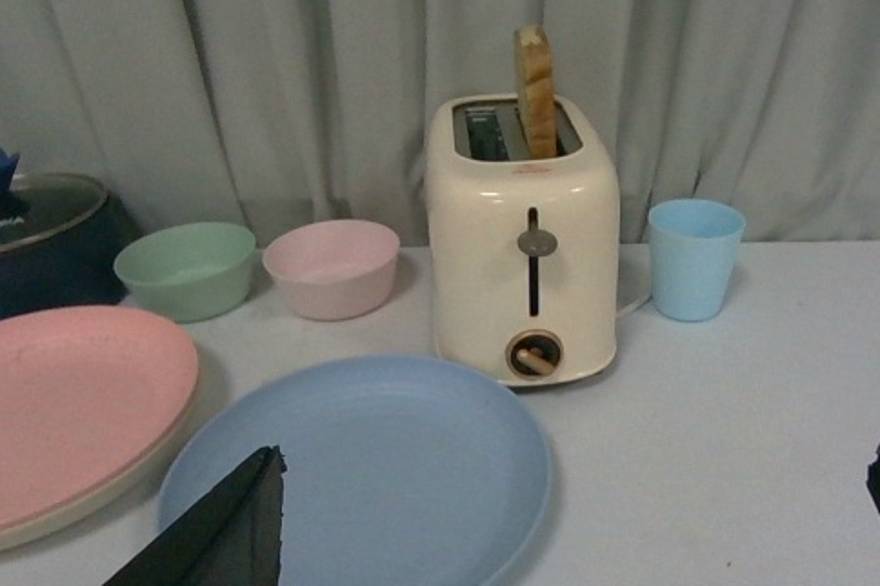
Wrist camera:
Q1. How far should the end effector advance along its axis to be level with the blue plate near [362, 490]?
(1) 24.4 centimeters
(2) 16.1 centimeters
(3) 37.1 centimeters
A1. 1

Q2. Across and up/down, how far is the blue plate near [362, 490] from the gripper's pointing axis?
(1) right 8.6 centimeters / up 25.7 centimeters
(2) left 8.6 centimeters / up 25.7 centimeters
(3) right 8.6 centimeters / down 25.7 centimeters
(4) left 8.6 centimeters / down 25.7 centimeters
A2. 4

